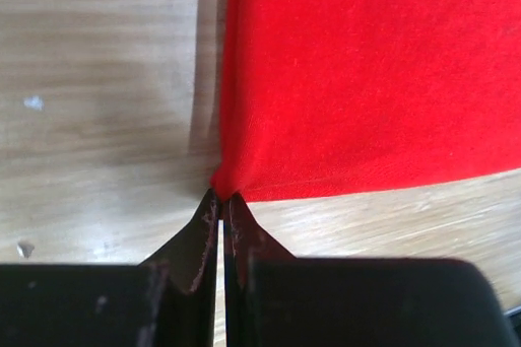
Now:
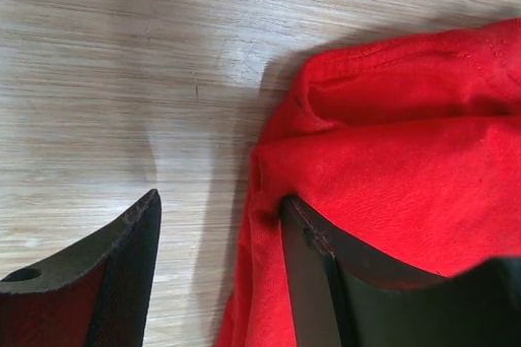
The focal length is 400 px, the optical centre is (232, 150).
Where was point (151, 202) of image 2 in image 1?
on the gripper
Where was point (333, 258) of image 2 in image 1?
on the gripper
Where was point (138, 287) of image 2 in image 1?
on the gripper
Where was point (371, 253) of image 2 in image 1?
on the gripper
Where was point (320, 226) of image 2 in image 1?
on the gripper
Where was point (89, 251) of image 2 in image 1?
on the gripper
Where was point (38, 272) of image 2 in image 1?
on the gripper
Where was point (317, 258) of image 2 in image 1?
on the gripper
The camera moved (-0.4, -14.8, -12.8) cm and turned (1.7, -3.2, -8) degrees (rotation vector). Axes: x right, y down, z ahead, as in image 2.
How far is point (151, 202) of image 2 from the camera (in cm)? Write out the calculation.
Match in image 1: it moves with the camera, so can't triangulate
Estimated depth ≈ 13.0 cm
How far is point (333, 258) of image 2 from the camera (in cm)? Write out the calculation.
Match in image 1: it moves with the camera, so can't triangulate
Estimated depth ≈ 8.6 cm
